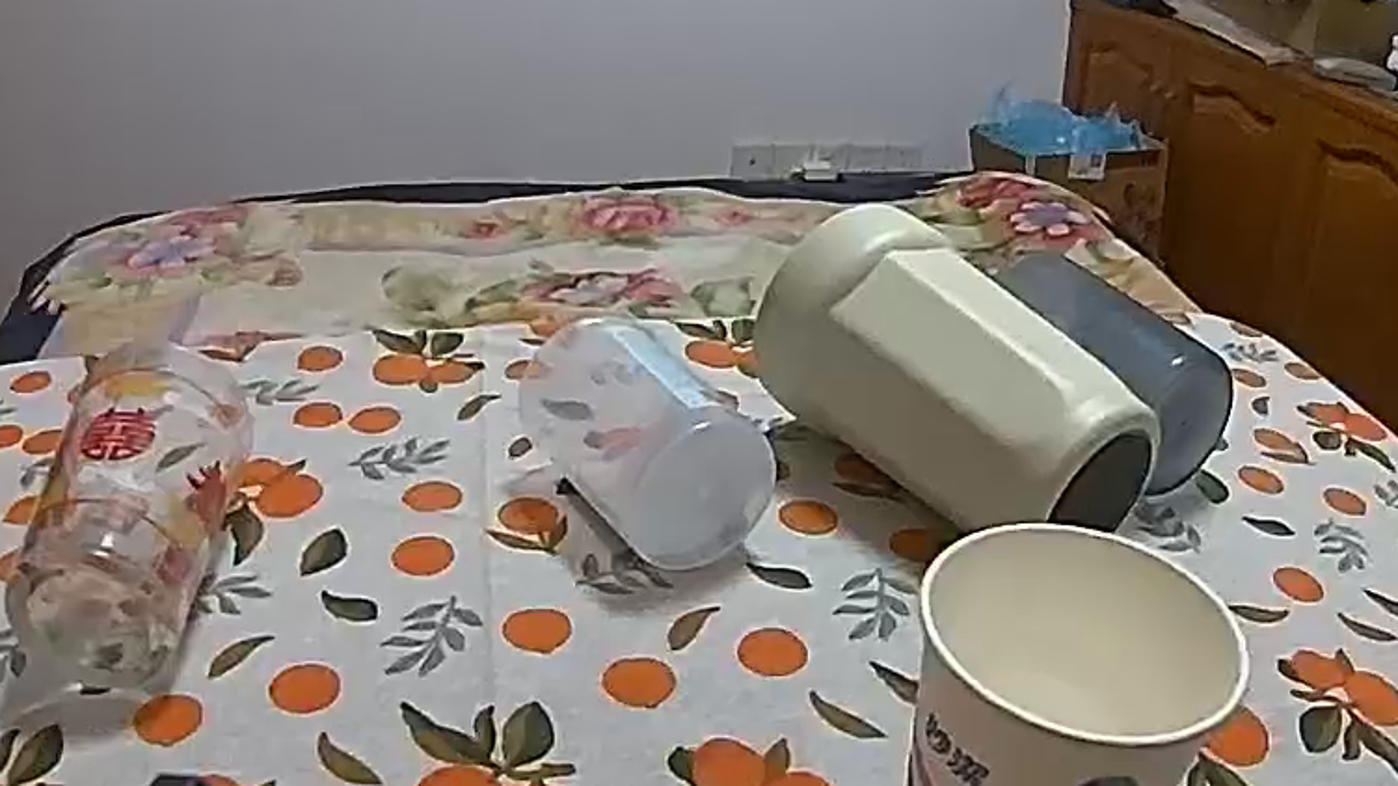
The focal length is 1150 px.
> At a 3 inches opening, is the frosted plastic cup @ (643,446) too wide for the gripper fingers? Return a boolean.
false
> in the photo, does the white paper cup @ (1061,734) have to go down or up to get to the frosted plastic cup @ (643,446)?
up
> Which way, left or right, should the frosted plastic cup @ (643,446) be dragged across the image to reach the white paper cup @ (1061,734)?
right
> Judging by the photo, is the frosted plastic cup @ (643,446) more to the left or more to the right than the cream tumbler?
left
